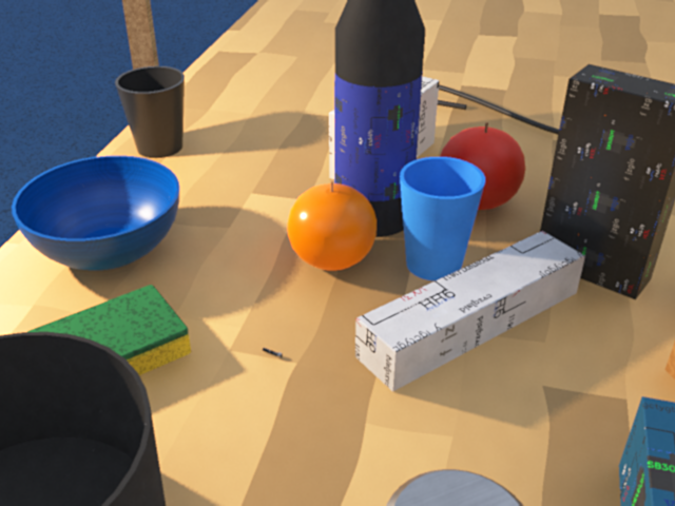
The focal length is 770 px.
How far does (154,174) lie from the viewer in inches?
28.56

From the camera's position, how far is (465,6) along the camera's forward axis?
1.272 meters

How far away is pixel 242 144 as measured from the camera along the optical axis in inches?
34.44

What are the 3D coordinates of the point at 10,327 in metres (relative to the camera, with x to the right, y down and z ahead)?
(-0.268, 0.061, 0.614)

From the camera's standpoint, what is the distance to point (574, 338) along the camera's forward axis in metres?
0.608

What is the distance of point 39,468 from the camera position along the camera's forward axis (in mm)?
494

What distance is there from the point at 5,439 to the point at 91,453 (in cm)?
5.9

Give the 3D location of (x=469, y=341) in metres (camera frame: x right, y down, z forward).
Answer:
(0.101, 0.067, 0.588)

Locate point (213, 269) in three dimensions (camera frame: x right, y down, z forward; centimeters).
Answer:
(-11.1, 1.5, 68.0)

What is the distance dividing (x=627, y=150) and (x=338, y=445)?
0.310 m

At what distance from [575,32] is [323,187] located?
689 millimetres

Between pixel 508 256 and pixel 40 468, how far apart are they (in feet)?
1.266

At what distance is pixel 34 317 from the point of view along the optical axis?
24.56 inches

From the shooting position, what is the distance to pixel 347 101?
2.146 ft

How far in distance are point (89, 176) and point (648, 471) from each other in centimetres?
54.7

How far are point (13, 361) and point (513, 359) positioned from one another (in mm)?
357

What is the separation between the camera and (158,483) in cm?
43.1

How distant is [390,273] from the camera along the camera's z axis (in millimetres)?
676
